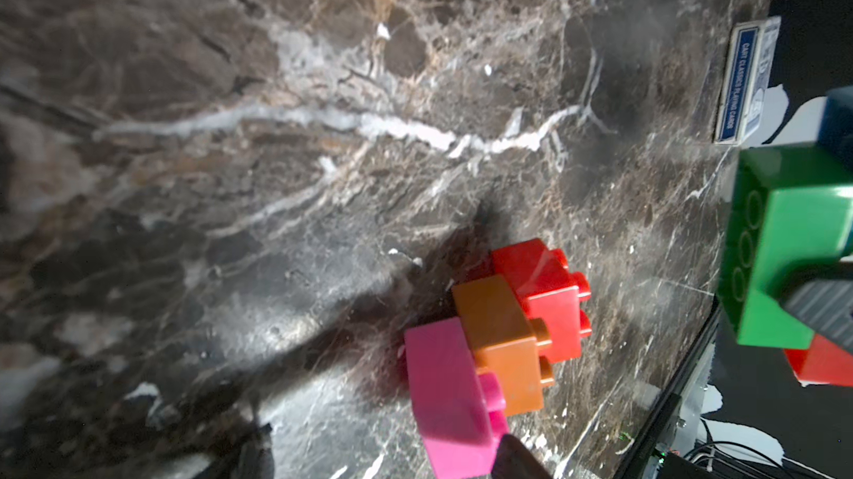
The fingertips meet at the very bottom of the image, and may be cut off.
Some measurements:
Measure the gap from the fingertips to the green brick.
14.5 cm

